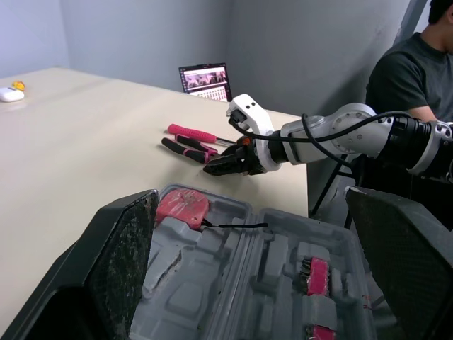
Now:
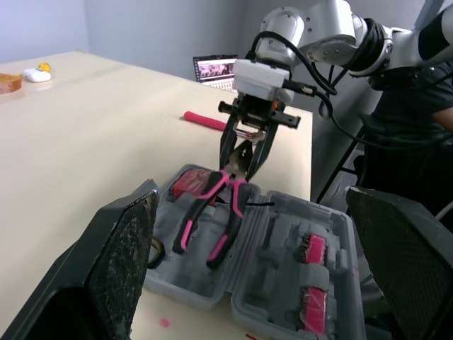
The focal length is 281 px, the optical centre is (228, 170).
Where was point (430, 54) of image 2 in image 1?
moved
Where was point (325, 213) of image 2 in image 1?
[326, 231]
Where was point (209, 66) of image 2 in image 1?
[196, 76]
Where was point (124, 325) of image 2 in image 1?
on the gripper
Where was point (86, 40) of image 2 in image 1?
[67, 55]
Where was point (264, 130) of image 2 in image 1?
moved
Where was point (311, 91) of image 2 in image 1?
moved
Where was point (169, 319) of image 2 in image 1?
out of view
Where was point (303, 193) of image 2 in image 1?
[300, 208]
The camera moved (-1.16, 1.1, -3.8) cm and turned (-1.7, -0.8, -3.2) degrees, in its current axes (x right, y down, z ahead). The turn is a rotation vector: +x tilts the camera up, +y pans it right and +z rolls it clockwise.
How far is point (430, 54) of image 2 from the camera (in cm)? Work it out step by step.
Same point in image 1: it moved, so can't triangulate
Depth by eye ≈ 32.1 cm
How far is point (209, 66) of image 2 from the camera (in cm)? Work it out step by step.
Same point in image 1: (196, 76)
Lens distortion: small
Without the rotation = (196, 76) rotated by (1.7, 0.8, 3.2) degrees = (205, 65)
Disparity in x = 205 - 209 = -4 px, too small to triangulate
Depth by eye ≈ 104.1 cm
